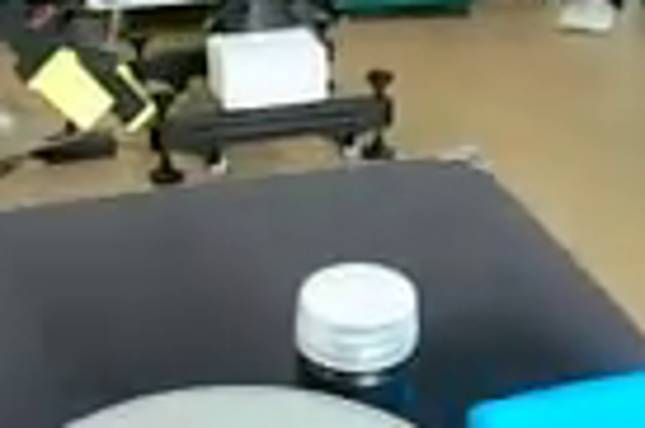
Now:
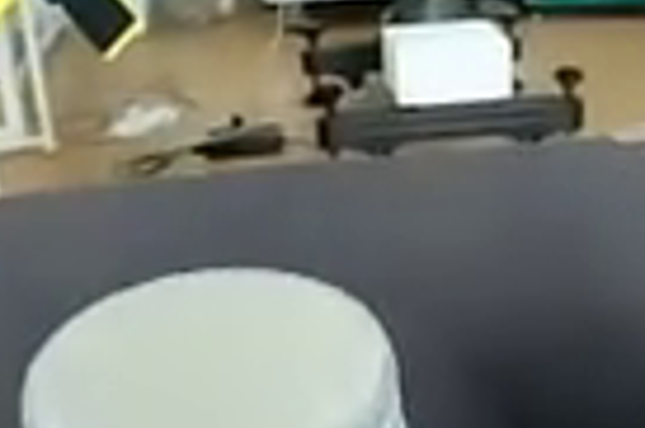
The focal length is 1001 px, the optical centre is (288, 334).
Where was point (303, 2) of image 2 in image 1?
[126, 9]
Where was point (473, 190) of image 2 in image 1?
[341, 204]
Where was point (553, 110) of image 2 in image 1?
[365, 110]
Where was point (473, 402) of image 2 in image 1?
hidden
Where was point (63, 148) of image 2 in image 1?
out of view
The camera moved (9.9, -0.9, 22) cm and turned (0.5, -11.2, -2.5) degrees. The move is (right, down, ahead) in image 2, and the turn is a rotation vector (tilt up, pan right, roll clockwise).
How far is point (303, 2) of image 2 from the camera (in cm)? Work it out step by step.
In image 1: (126, 9)
Lens distortion: too large to triangulate
Depth by eye ≈ 357.1 cm
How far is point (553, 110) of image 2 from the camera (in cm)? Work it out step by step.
In image 1: (365, 110)
Lens distortion: too large to triangulate
Depth by eye ≈ 243.1 cm
